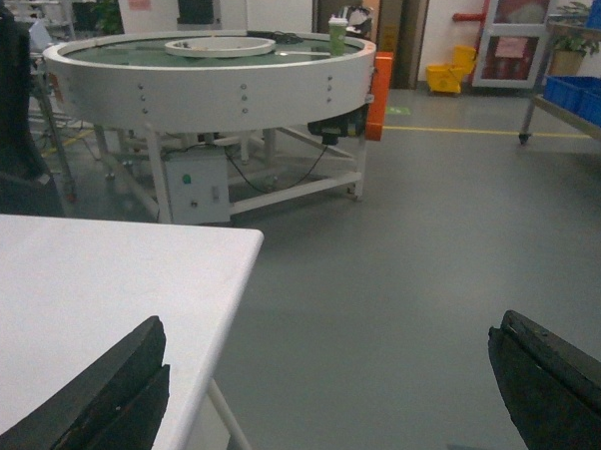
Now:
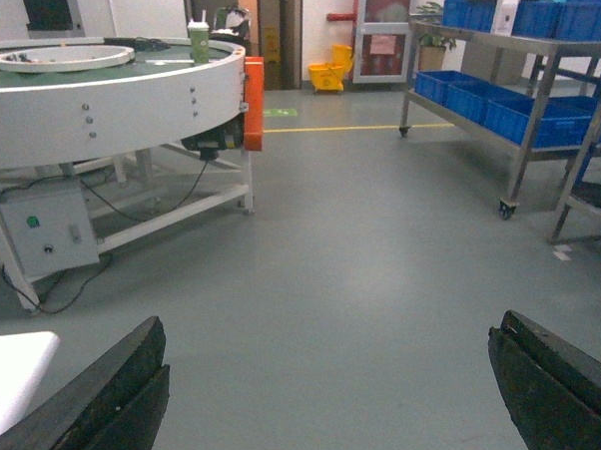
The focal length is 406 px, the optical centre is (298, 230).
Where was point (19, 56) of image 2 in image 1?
[183, 44]
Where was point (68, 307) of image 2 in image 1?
hidden
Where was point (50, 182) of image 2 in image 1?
[202, 148]
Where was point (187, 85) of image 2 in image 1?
[326, 73]
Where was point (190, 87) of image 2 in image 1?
[328, 75]
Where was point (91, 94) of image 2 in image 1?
[249, 76]
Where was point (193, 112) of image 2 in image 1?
[327, 98]
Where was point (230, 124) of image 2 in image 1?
[354, 113]
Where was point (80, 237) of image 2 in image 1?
[218, 198]
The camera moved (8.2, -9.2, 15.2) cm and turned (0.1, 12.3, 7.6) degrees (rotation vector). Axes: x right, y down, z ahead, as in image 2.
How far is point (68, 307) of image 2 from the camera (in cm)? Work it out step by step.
In image 1: hidden, so can't triangulate
Depth by eye ≈ 161.5 cm
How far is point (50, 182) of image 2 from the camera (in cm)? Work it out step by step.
In image 1: (202, 148)
Lens distortion: small
Without the rotation = (202, 148) rotated by (-0.1, -12.3, -7.6) degrees = (93, 163)
Shift in x = 93 − 50 = 43 px
Pixels from centre = 93 − 298 = -205 px
Depth = (focal length × move right − pixels from centre × move ahead) / shift = (406 × 8.2 − (-205) × 15.2) / 43 = (3329.2 − (-3116)) / 43 = 6445.2 / 43 = 149.9 cm
